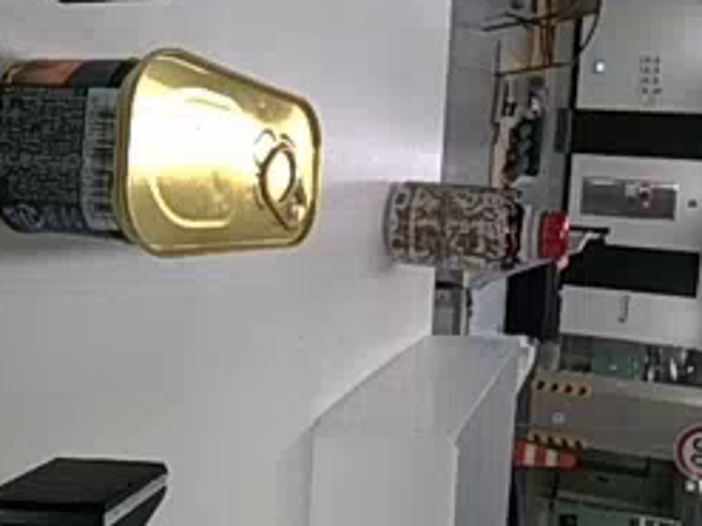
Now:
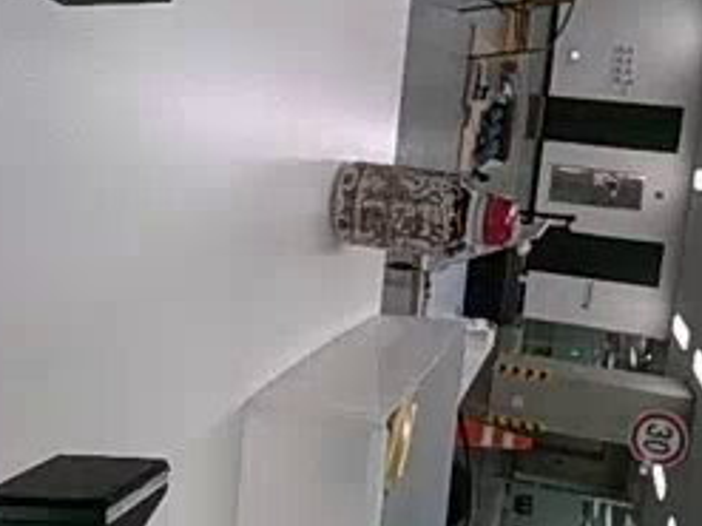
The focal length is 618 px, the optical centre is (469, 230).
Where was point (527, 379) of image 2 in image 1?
[566, 395]
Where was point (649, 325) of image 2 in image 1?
[688, 336]
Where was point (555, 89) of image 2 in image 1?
[582, 102]
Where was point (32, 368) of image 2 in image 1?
[124, 394]
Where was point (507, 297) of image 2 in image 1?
[547, 312]
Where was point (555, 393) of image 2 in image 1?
[597, 409]
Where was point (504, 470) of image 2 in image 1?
[547, 489]
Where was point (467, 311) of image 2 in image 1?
[508, 328]
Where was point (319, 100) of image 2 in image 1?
[372, 123]
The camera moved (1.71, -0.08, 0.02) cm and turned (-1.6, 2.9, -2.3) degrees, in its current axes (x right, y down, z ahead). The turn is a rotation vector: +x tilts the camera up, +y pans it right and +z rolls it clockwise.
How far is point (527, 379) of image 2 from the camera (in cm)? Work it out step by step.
Same point in image 1: (566, 395)
Lens distortion: small
With the camera's turn undone = (566, 395) rotated by (1.6, -2.9, 2.3) degrees = (527, 379)
Disparity in x = 527 - 527 = 0 px, too small to triangulate
Depth by eye ~ 875.4 cm
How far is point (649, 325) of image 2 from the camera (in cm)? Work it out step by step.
Same point in image 1: (688, 336)
Lens distortion: small
With the camera's turn undone = (688, 336) rotated by (1.6, -2.9, 2.3) degrees = (649, 325)
Disparity in x = 649 - 649 = 0 px, too small to triangulate
Depth by eye ~ 911.9 cm
